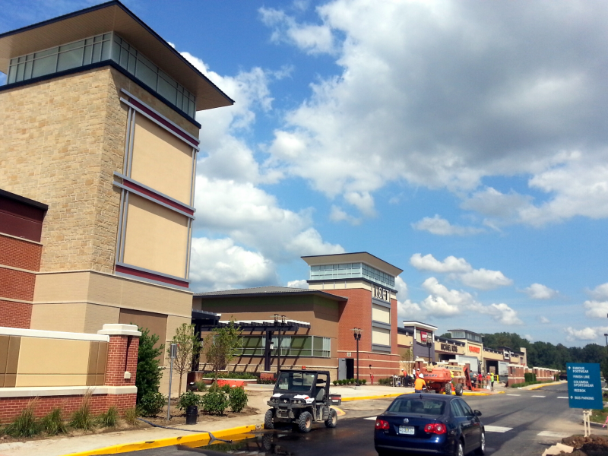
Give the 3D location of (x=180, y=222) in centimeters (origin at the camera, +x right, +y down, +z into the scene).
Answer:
(-641, -30, 2772)

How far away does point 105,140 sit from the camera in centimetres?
2267

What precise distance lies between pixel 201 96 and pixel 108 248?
11538 mm

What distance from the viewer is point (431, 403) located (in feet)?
41.0

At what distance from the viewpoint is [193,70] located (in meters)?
27.6

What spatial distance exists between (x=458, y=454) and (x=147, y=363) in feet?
36.6

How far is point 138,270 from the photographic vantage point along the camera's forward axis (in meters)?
24.2

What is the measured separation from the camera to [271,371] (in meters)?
46.6

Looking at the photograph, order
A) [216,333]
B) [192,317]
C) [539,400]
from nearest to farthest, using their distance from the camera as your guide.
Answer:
1. [216,333]
2. [192,317]
3. [539,400]

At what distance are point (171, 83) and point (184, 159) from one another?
4001 millimetres

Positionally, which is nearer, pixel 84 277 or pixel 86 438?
pixel 86 438

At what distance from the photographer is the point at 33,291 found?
22.2m

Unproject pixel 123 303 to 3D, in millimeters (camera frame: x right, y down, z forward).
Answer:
(-7759, 3251, 22969)

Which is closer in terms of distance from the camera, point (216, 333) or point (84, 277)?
point (84, 277)

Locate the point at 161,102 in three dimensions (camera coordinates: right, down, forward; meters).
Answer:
(-7.12, -6.25, 26.70)

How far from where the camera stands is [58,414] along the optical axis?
48.0ft

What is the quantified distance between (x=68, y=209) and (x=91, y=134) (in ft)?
10.9

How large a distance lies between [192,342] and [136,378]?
502 cm

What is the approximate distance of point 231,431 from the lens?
1678 centimetres

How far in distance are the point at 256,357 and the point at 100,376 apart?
3285 cm

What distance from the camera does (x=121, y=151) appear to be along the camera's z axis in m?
23.7

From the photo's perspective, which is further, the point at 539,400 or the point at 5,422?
the point at 539,400

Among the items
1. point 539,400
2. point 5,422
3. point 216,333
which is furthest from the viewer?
point 539,400
